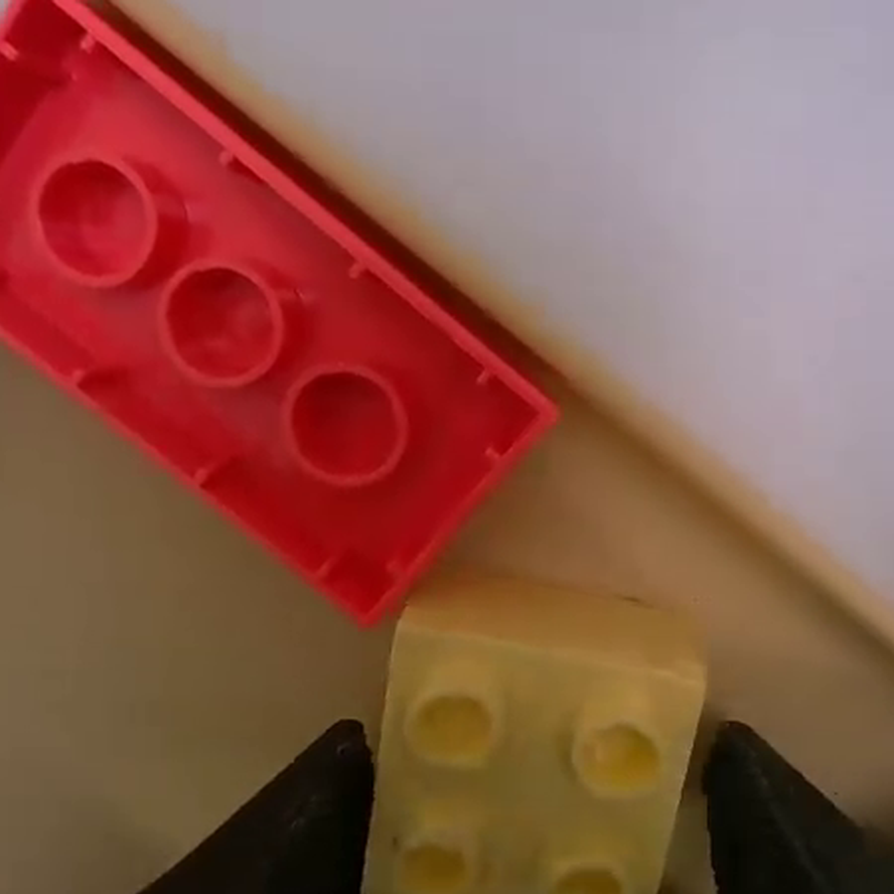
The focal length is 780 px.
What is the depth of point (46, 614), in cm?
10.3
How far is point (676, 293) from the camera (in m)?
0.092
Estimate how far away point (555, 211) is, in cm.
9.1
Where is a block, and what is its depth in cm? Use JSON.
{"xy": [545, 704], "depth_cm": 7.9}
